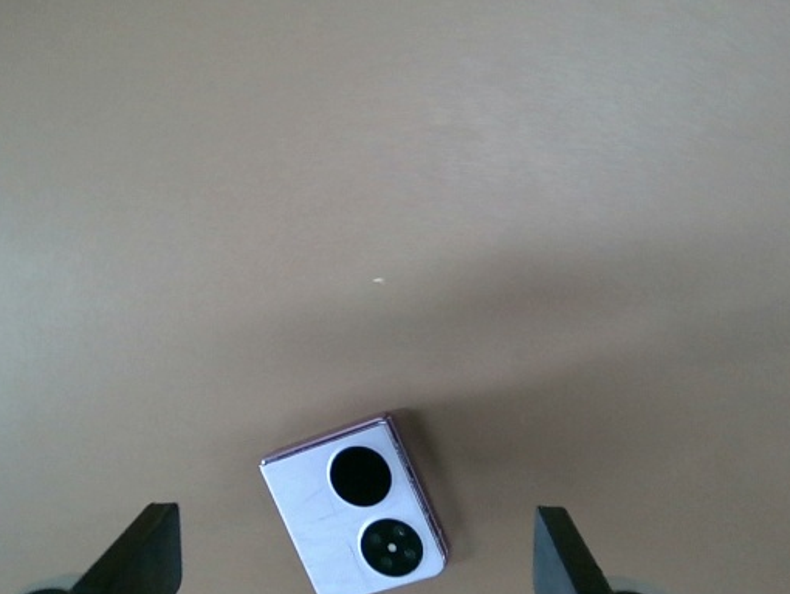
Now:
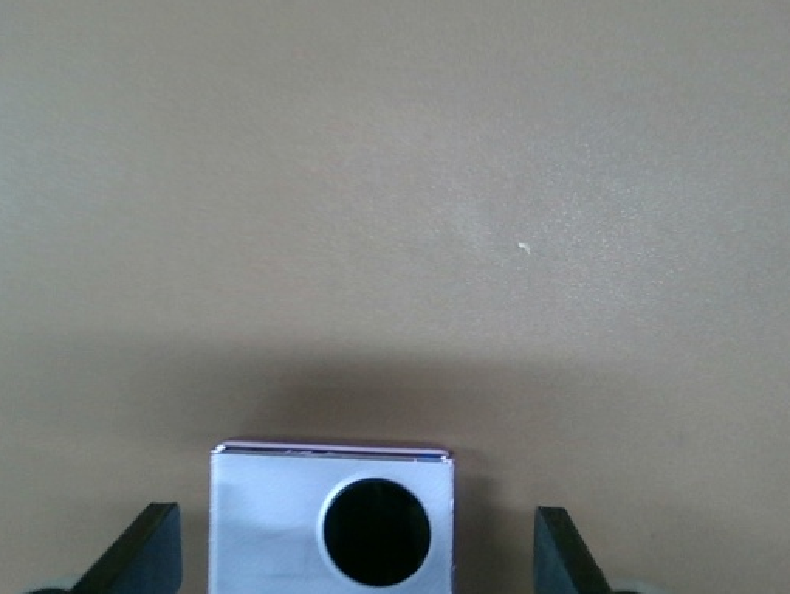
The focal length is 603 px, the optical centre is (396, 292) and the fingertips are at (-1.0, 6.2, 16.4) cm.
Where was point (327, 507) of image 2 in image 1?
[329, 472]
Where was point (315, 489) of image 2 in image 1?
[319, 466]
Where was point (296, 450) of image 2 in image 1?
[300, 449]
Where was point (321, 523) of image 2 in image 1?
[330, 482]
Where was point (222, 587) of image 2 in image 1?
[296, 535]
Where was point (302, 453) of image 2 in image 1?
[304, 449]
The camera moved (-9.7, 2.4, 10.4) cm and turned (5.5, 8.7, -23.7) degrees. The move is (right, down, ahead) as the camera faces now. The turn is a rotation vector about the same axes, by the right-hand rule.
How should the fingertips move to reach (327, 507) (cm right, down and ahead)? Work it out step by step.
Same point in image 1: (329, 472)
Lens distortion: small
Without the rotation = (329, 472) rotated by (-5.5, -8.7, 23.7) degrees = (148, 479)
Shift in x = 148 - 327 = -179 px
Pixels from centre = 148 - 396 = -248 px
Depth = (focal length × move right - pixels from centre × move ahead) / shift = (603 × (-9.7) - (-248) × 10.4) / (-179) = (-5849.1 - (-2579.2)) / (-179) = -3269.9 / (-179) = 18.3 cm
Right of the camera = (x - centre x) × depth / focal length = (327 - 396) × 18.3 / 603 = -2.1 cm
Down from the camera = (y - centre y) × depth / focal length = (507 - 292) × 18.3 / 603 = 6.5 cm
From the fingertips = (right, down, depth) - fingertips = (-2.1, 6.5, 18.3) - (-1.0, 6.2, 16.4) = (-1.1, 0.3, 1.9) cm
Between the fingers? no
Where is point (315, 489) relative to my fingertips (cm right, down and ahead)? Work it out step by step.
Same point in image 1: (319, 466)
Lens distortion: small
Without the rotation = (319, 466) rotated by (-5.5, -8.7, 23.7) degrees = (140, 469)
Shift in x = 140 - 315 = -175 px
Pixels from centre = 140 - 396 = -256 px
Depth = (focal length × move right - pixels from centre × move ahead) / shift = (603 × (-9.7) - (-256) × 10.4) / (-175) = (-5849.1 - (-2662.4)) / (-175) = -3186.7 / (-175) = 18.2 cm
Right of the camera = (x - centre x) × depth / focal length = (315 - 396) × 18.2 / 603 = -2.4 cm
Down from the camera = (y - centre y) × depth / focal length = (489 - 292) × 18.2 / 603 = 5.9 cm
From the fingertips = (right, down, depth) - fingertips = (-2.4, 5.9, 18.2) - (-1.0, 6.2, 16.4) = (-1.4, -0.3, 1.8) cm
Between the fingers? no
